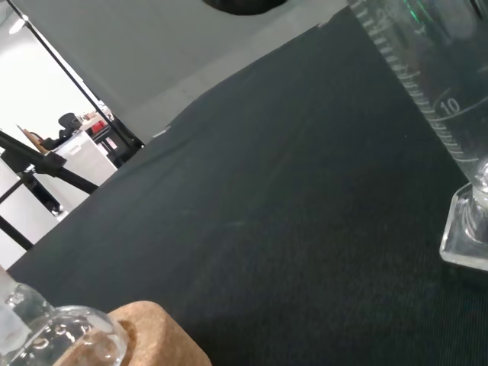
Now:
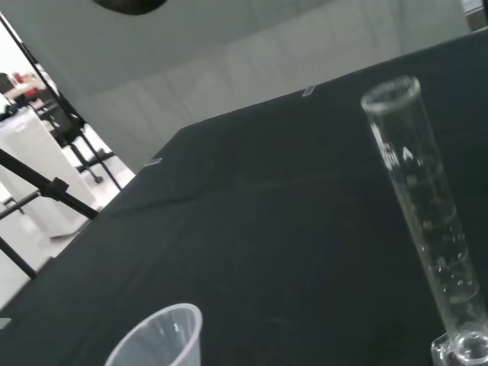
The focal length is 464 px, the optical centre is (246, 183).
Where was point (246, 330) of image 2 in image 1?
[194, 247]
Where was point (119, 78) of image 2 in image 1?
[156, 83]
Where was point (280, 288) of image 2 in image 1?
[247, 193]
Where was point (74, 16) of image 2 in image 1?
[107, 27]
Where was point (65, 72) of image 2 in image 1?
[107, 87]
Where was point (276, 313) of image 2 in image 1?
[235, 219]
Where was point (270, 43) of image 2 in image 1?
[297, 11]
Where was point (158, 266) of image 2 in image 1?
[129, 213]
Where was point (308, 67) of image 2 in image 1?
hidden
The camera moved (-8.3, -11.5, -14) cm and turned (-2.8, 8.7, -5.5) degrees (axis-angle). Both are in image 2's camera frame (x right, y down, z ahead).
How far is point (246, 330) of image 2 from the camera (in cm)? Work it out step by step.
Match in image 1: (194, 247)
Lens distortion: small
With the camera's turn undone = (194, 247) rotated by (2.8, -8.7, 5.5) degrees = (116, 217)
Parallax in x = 116 - 246 = -130 px
Pixels from centre = 116 - 246 = -130 px
Depth = (focal length * move right - pixels from centre * move ahead) / parallax = (464 * (-8.3) - (-130) * (-14)) / (-130) = (-3851.2 - 1820) / (-130) = -5671.2 / (-130) = 43.6 cm
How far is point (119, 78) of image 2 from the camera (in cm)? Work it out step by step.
Match in image 1: (156, 83)
Lens distortion: small
With the camera's turn undone = (156, 83) rotated by (2.8, -8.7, 5.5) degrees = (90, 42)
Parallax in y = 42 - 78 = -36 px
Pixels from centre = 42 - 183 = -141 px
Depth = (focal length * move down - pixels from centre * move ahead) / parallax = (464 * (-11.5) - (-141) * (-14)) / (-36) = (-5336 - 1974) / (-36) = -7310 / (-36) = 203.1 cm
